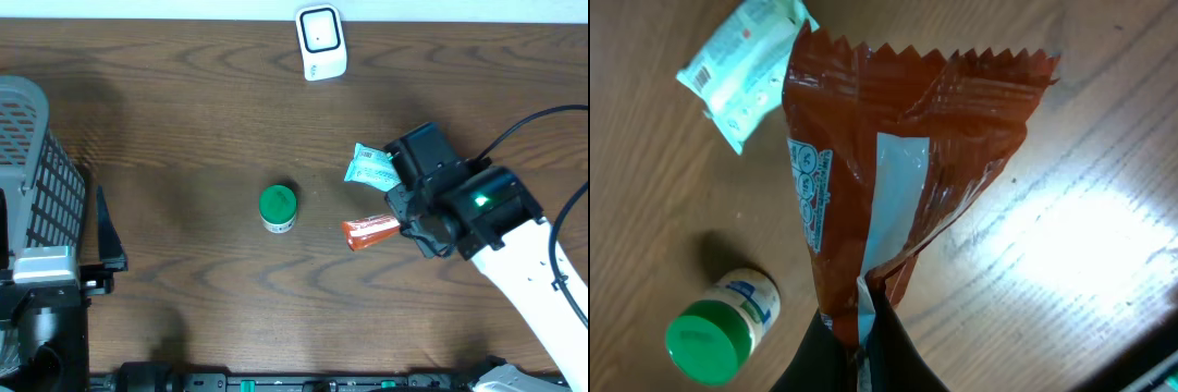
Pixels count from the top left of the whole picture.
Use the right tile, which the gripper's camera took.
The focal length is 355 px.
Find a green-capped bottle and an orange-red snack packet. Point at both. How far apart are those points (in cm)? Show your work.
Green-capped bottle: pixel (722, 328), depth ≈ 27.3 cm
Orange-red snack packet: pixel (906, 163), depth ≈ 7.1 cm
Difference in the image plane ≈ 15.5 cm
Depth difference = 27.3 − 7.1 = 20.2 cm
Distance = √(difference in the image plane² + depth difference²) = √(15.5² + 20.2²) = 25.5 cm
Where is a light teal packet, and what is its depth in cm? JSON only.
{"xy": [745, 65], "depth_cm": 27.0}
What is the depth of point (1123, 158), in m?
0.243
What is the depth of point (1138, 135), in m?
0.237
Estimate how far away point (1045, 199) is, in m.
0.262
